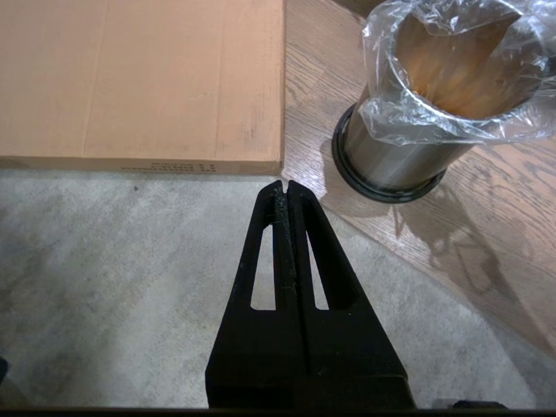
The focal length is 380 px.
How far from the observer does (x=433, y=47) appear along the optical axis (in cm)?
56.5

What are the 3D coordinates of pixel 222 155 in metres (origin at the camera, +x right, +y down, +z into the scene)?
(-0.104, -0.098, 0.699)

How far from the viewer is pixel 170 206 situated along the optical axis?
2.442 ft

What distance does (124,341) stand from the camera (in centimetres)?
68.0

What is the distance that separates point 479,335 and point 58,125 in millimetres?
874

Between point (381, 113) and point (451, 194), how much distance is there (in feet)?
1.189

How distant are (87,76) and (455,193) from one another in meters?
0.768

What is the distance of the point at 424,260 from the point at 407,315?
109mm

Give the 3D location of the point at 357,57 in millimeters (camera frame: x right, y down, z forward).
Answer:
(175, -336, 858)

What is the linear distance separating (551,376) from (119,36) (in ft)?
3.409

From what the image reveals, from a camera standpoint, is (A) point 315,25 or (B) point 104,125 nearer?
(B) point 104,125

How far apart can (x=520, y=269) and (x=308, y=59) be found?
0.604 meters

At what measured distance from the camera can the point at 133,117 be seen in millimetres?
708

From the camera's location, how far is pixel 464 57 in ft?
1.889

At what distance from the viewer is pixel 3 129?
2.249 ft

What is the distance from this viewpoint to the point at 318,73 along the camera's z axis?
844 mm

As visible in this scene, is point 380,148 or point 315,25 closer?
point 380,148

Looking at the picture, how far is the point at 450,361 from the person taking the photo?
2.268 ft

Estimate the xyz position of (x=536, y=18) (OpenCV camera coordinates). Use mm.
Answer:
(320, -236, 493)

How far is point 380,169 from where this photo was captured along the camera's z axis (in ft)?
2.210

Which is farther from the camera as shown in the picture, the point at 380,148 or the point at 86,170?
the point at 86,170
